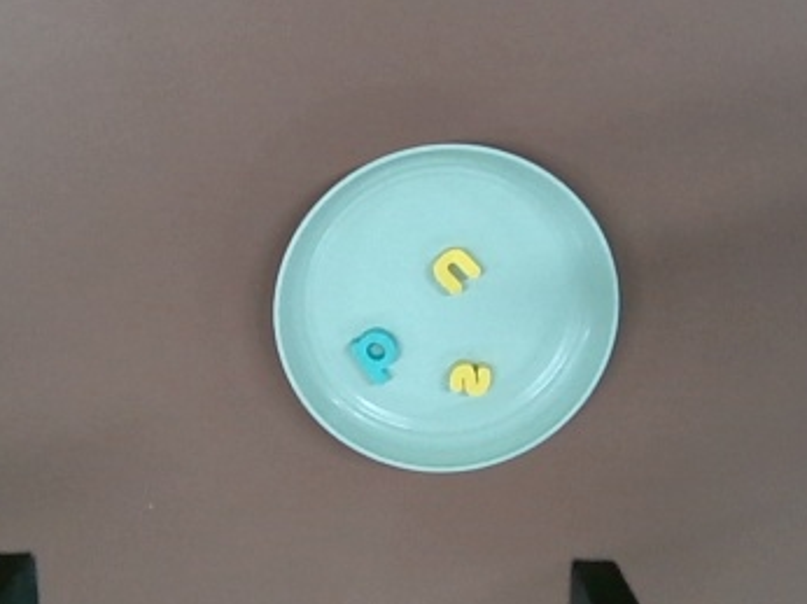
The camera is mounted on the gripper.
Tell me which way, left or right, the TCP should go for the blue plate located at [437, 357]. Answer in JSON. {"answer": "right"}
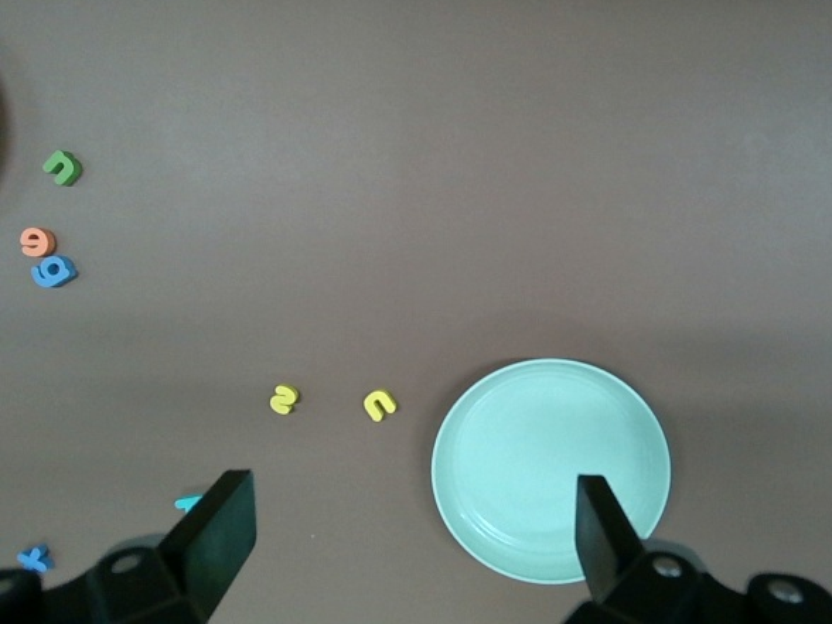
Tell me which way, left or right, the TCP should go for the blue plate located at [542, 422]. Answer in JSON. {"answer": "right"}
